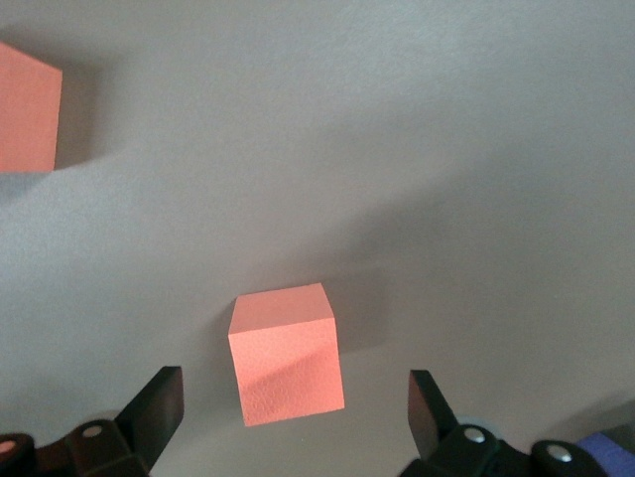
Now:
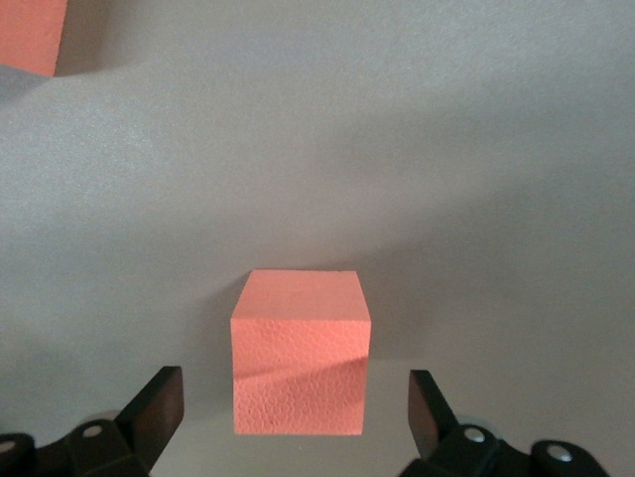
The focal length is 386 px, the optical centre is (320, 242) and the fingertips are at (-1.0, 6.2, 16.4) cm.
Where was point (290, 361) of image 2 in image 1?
[278, 360]
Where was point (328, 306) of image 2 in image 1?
[301, 312]
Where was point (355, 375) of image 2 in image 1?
[331, 360]
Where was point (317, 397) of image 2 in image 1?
[305, 383]
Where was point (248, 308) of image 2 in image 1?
[239, 325]
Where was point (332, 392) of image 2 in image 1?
[316, 377]
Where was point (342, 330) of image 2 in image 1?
[313, 328]
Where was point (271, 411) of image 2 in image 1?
[271, 402]
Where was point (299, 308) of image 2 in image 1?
[278, 318]
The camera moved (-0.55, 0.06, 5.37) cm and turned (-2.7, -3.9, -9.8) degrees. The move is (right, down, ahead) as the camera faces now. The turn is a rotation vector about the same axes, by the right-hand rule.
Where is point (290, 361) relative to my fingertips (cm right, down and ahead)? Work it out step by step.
In image 1: (278, 360)
Lens distortion: small
Corrected for the turn = (278, 360) rotated by (2.7, 3.9, 9.8) degrees = (287, 333)
Disparity in y = 333 - 361 = -28 px
Pixels from centre = 333 - 242 = 91 px
Depth = (focal length × move down - pixels from centre × move ahead) / disparity = (386 × 0.06 - 91 × 5.37) / (-28) = (23.16 - 488.67) / (-28) = -465.51 / (-28) = 16.6 cm
Right of the camera = (x - centre x) × depth / focal length = (290 - 320) × 16.6 / 386 = -1.3 cm
Down from the camera = (y - centre y) × depth / focal length = (361 - 242) × 16.6 / 386 = 5.1 cm
Offset = (right, down, depth) - fingertips = (-1.3, 5.1, 16.6) - (-1.0, 6.2, 16.4) = (-0.3, -1.1, 0.2) cm
Would closing now pinch that exact spot? maybe
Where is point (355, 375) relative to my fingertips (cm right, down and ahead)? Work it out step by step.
In image 1: (331, 360)
Lens distortion: small
Corrected for the turn = (331, 360) rotated by (2.7, 3.9, 9.8) degrees = (338, 343)
Disparity in y = 343 - 375 = -32 px
Pixels from centre = 343 - 242 = 101 px
Depth = (focal length × move down - pixels from centre × move ahead) / disparity = (386 × 0.06 - 101 × 5.37) / (-32) = (23.16 - 542.37) / (-32) = -519.21 / (-32) = 16.2 cm
Right of the camera = (x - centre x) × depth / focal length = (355 - 320) × 16.2 / 386 = 1.5 cm
Down from the camera = (y - centre y) × depth / focal length = (375 - 242) × 16.2 / 386 = 5.6 cm
Offset = (right, down, depth) - fingertips = (1.5, 5.6, 16.2) - (-1.0, 6.2, 16.4) = (2.5, -0.6, -0.2) cm
Would closing now pinch that exact spot? maybe
